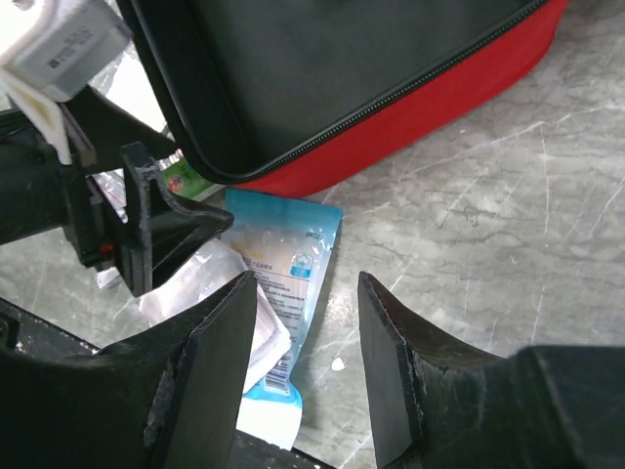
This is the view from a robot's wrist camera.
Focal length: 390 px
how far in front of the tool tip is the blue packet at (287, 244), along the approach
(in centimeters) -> 9.2 cm
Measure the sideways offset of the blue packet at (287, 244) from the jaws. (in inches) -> 0.8 in left
